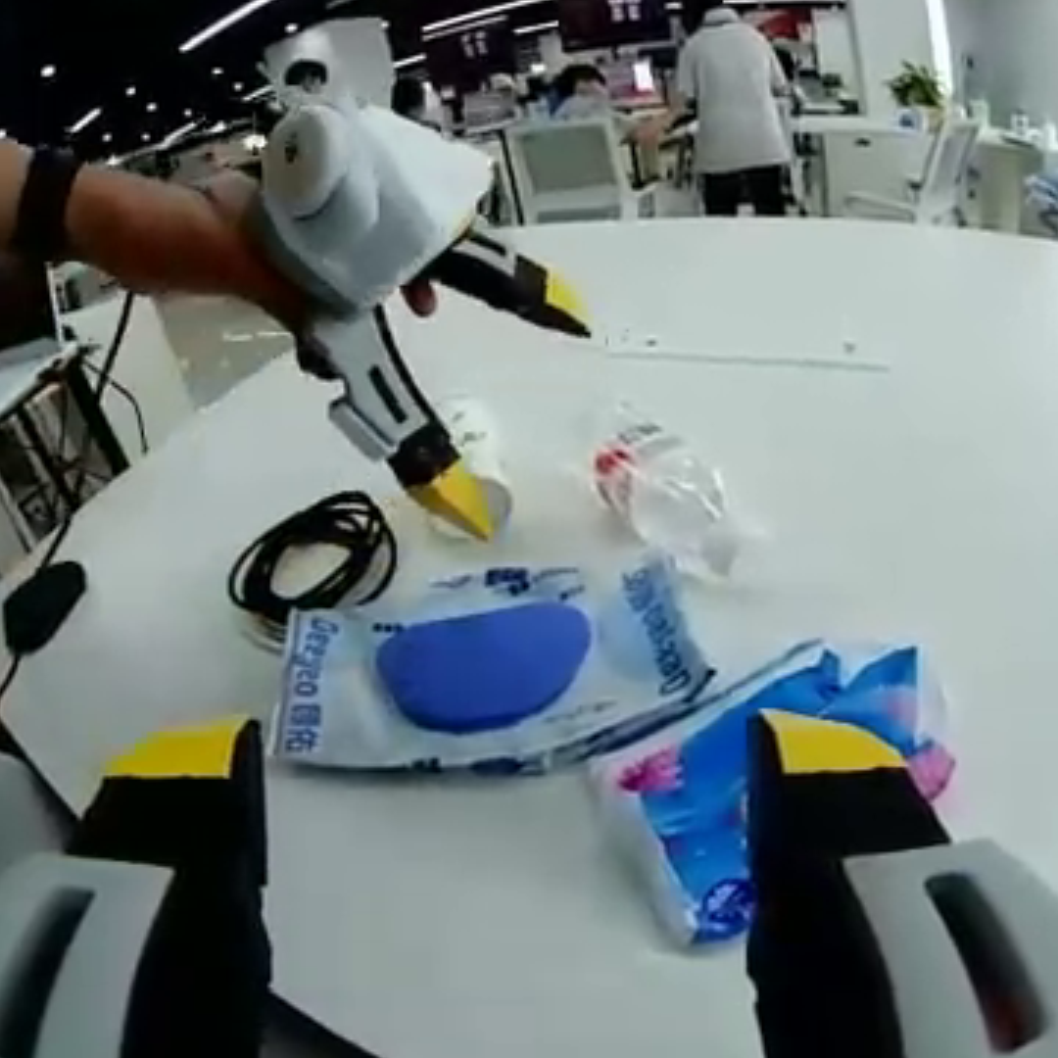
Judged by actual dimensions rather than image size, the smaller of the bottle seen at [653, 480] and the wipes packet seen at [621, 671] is the bottle.
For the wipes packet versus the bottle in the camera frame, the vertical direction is down.
